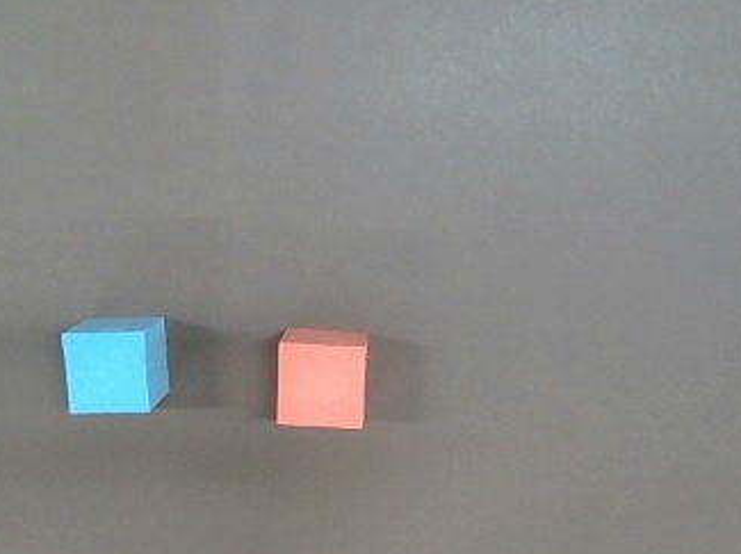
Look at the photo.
A person facing the same way as the camera: which side of the orange cube at pixel column 322, row 363 is the blue block at pixel column 115, row 359 on for them, right or left?
=> left
Consider two statements: the blue block at pixel column 115, row 359 is to the right of the orange cube at pixel column 322, row 363, and the blue block at pixel column 115, row 359 is to the left of the orange cube at pixel column 322, row 363. Which statement fails, the second claim or the first claim?
=> the first claim
